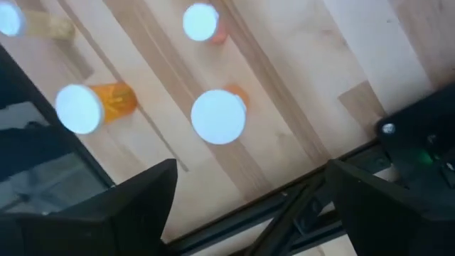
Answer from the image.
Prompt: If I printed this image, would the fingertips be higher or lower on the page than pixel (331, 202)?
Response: higher

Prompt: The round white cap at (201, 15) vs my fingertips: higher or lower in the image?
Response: higher

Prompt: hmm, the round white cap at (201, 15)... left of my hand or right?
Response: left

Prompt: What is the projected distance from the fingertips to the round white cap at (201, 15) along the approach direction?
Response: 9.0 centimetres

